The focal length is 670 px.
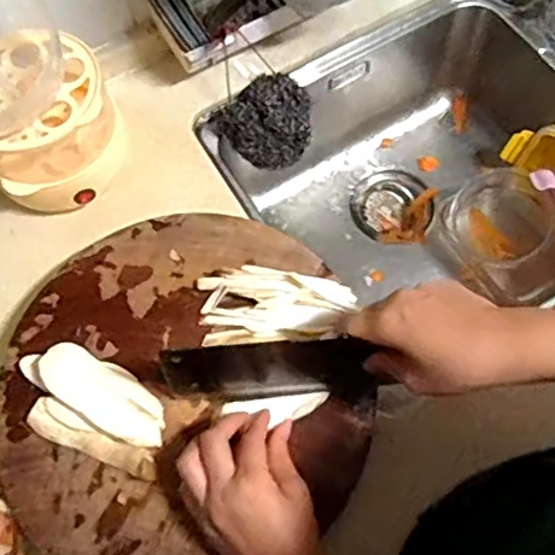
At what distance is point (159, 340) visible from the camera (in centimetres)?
60.2

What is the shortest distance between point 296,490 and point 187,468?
8.2cm

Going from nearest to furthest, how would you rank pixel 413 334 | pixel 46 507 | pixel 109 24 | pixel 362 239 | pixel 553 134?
1. pixel 413 334
2. pixel 46 507
3. pixel 109 24
4. pixel 553 134
5. pixel 362 239

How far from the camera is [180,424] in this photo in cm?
57.3

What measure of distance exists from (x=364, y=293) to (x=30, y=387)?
441mm

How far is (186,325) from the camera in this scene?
605 millimetres

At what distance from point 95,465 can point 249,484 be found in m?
0.15

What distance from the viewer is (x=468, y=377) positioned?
1.492 ft

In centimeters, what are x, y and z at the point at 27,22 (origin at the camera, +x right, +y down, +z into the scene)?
(-24.7, -25.1, 63.1)

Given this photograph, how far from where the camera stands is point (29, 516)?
0.56 m

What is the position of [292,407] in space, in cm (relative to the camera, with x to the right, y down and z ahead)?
(1.2, 10.5, 57.0)

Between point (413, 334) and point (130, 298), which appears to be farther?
point (130, 298)

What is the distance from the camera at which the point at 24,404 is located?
58.1 centimetres

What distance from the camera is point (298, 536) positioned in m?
0.49

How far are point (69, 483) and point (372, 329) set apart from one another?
0.28 meters

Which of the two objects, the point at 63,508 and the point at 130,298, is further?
the point at 130,298

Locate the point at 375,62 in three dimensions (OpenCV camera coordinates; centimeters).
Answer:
(13.3, -29.2, 88.0)

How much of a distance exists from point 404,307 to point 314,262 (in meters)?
0.16

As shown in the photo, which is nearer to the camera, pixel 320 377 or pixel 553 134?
pixel 320 377

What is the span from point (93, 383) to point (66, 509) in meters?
0.10

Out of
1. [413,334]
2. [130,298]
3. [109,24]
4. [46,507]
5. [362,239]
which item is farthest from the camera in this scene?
[362,239]

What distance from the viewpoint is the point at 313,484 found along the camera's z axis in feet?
1.85

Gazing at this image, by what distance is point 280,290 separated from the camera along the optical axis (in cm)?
59.6
